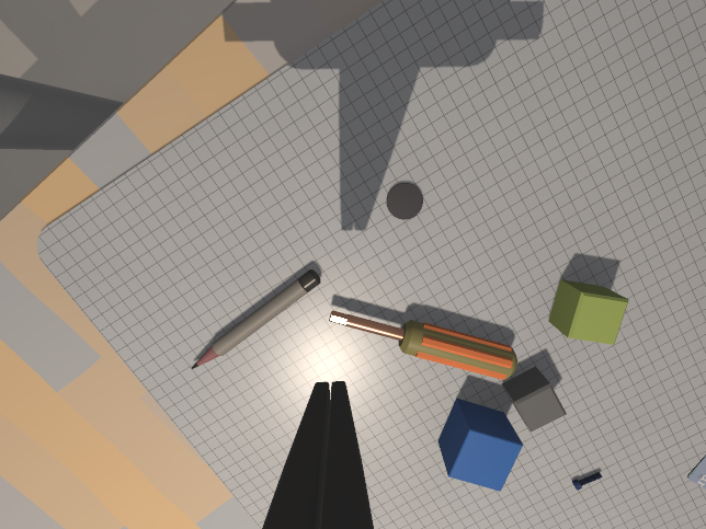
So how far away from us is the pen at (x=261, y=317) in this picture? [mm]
approximately 257 millimeters

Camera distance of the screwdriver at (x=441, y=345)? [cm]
approximately 24.9 centimeters

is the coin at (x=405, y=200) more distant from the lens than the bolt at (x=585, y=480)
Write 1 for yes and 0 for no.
0

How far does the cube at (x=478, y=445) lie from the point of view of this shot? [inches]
approximately 9.9 inches

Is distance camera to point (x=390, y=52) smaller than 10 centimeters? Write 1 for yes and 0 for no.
0

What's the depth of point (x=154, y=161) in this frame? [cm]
approximately 24.4 centimeters

